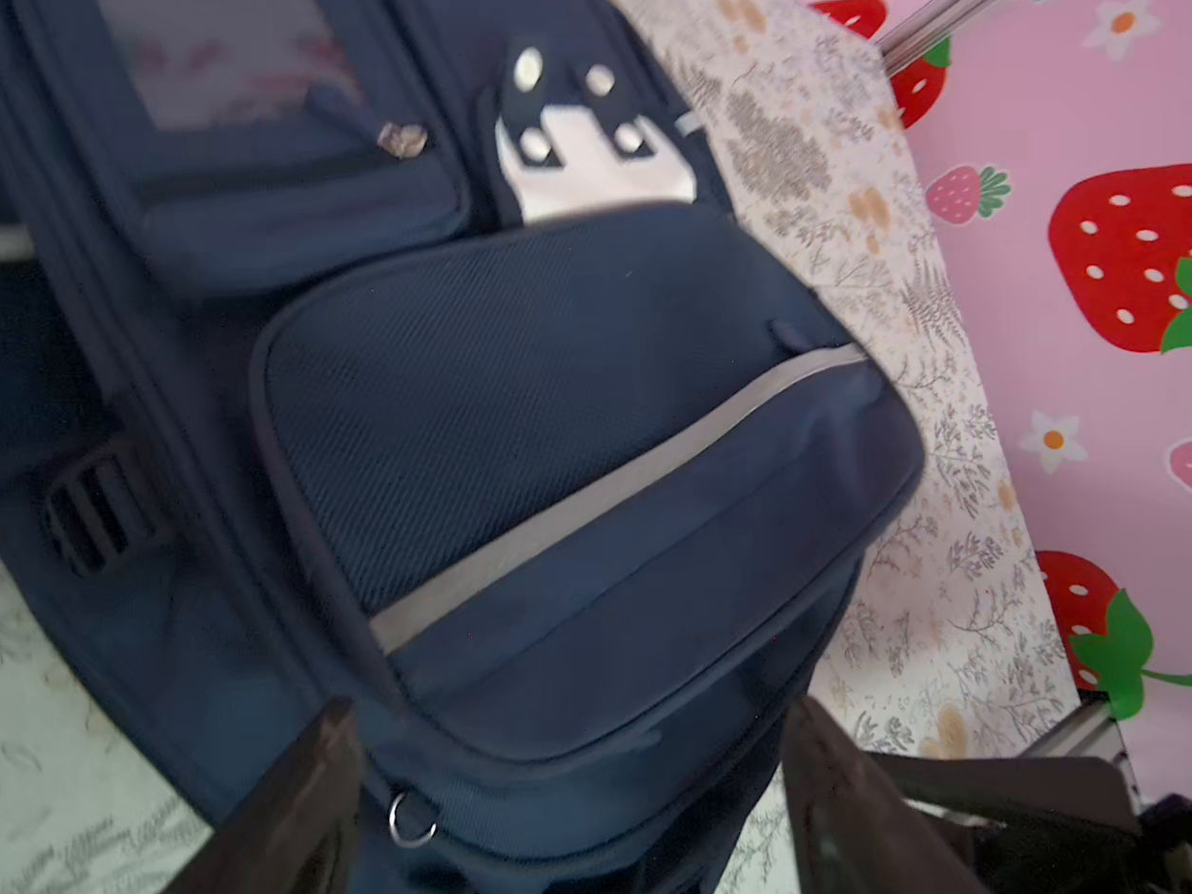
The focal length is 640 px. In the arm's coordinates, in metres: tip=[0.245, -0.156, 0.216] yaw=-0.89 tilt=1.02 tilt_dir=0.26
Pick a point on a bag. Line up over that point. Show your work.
Bag: pixel (382, 405)
Going straight down, the gripper lands at: (382, 713)
Error right in the image ≈ -0.006 m
Error up in the image ≈ 0.077 m
Image right, in the arm's axes = (cos(yaw), sin(yaw)) = (cos(-0.89), sin(-0.89)) = (0.629, -0.777)
Image up, in the arm's axes = (-sin(yaw), cos(yaw)) = (0.777, 0.629)
Move = error right × image right + error up × image up = -0.006 × (0.629, -0.777) + 0.077 × (0.777, 0.629) = (0.056, 0.053) m
Target = tip + move = (0.245, -0.156) + (0.056, 0.053) = (0.301, -0.103) m
Length of the move = √(0.056² + 0.053²) = 0.077 m
Already lined up (within 0.02 m)? 0.077 ≥ 0.02, so no
